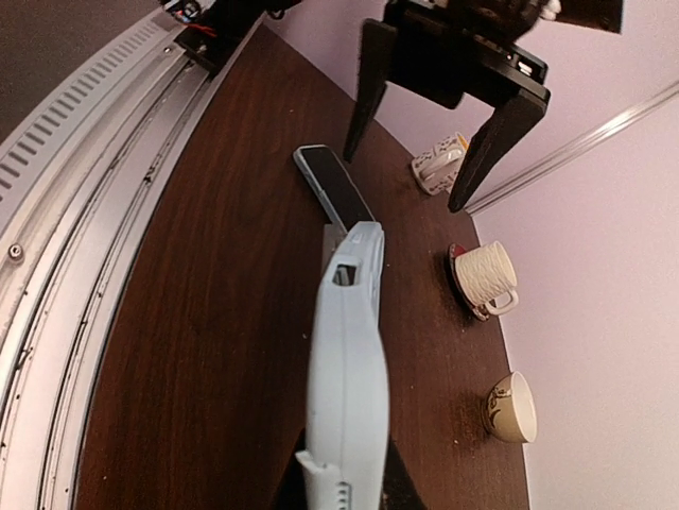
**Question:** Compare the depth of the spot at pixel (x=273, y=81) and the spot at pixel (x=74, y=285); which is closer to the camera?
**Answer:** The spot at pixel (x=74, y=285)

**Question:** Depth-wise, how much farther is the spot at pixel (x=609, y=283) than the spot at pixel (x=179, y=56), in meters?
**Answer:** ~0.288 meters

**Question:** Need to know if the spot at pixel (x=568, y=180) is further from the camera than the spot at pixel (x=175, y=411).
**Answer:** Yes

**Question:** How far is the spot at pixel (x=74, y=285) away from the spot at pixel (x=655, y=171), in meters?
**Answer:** ~1.021 meters

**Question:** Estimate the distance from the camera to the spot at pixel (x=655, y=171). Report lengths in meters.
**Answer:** ~0.616 meters

